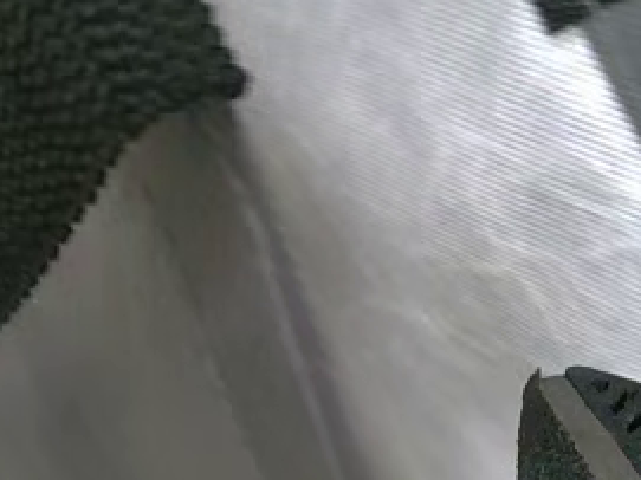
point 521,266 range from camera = 19.4 centimeters
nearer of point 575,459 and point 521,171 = Point 575,459
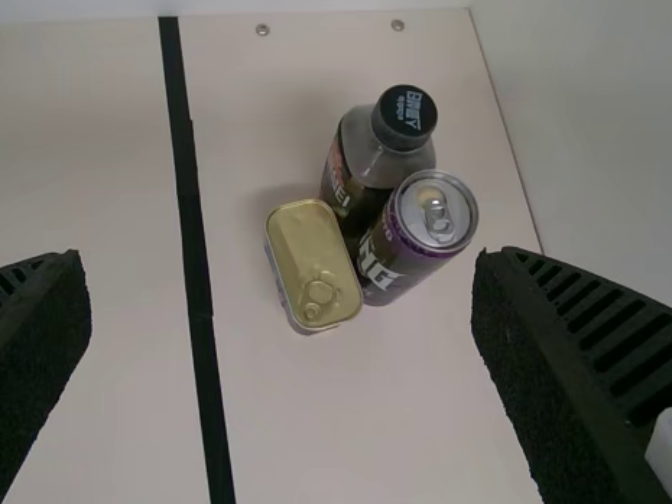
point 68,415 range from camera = 41.4 centimeters
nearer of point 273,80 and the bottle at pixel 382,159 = The bottle at pixel 382,159
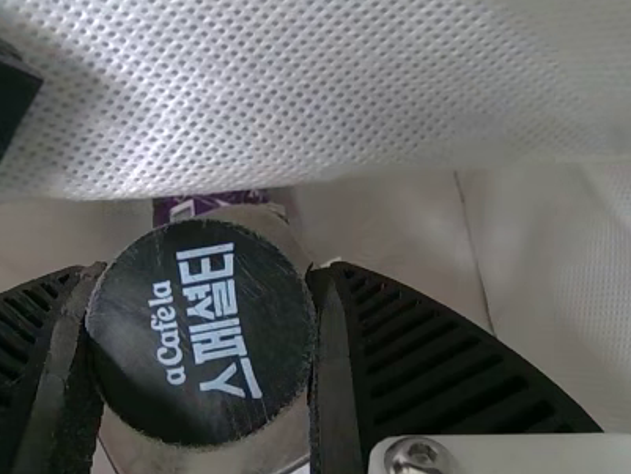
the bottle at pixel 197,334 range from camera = 9.4 centimeters
